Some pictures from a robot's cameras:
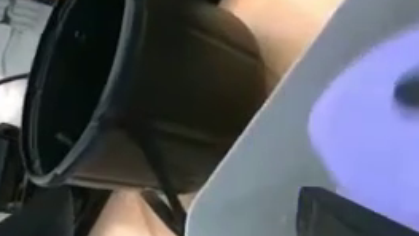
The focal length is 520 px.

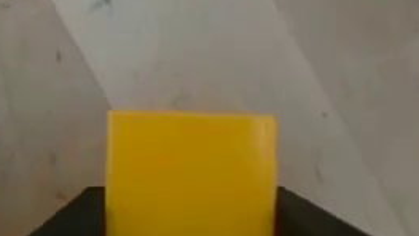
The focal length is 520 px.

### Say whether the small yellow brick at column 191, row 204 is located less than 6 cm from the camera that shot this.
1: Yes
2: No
2

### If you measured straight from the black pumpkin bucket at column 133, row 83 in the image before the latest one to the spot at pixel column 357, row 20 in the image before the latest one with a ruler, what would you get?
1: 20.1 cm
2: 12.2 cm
2

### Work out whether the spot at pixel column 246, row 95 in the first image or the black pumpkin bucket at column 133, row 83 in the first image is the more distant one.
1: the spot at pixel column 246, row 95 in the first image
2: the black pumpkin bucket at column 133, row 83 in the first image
1

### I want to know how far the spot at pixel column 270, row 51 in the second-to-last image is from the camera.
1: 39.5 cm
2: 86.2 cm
1

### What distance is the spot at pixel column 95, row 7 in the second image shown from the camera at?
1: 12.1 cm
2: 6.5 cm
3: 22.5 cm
1

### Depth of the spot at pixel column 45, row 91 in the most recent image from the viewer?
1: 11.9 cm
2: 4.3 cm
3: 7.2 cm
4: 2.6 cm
1

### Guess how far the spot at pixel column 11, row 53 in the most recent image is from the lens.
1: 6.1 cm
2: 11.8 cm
2

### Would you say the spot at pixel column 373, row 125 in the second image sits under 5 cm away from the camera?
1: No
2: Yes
1

